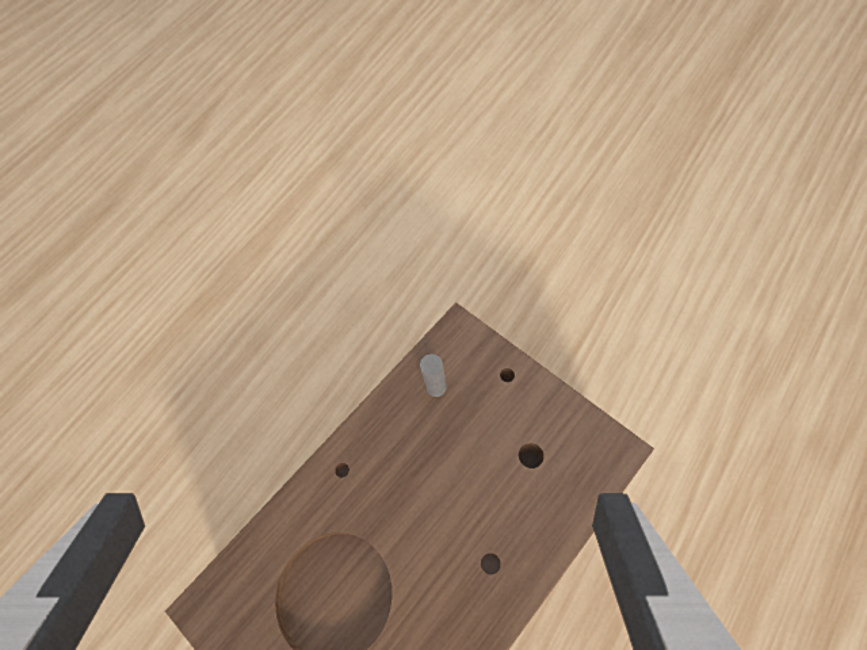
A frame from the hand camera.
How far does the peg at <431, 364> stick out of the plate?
2cm
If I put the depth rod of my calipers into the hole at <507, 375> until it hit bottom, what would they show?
1cm
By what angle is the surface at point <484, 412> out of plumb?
90 deg
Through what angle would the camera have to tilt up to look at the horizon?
65 deg
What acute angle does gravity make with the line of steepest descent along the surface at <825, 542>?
90 deg
